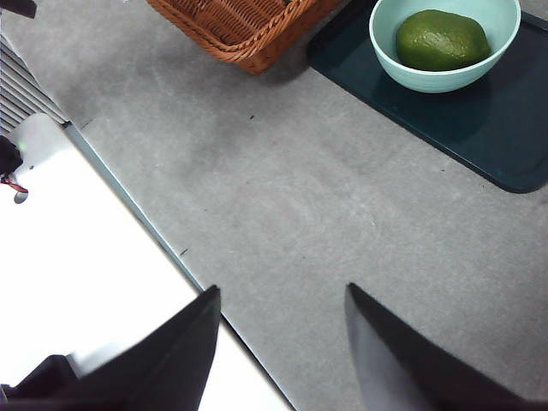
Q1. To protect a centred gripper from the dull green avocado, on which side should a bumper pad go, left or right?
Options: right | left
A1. right

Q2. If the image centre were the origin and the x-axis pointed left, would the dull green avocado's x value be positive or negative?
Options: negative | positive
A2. negative

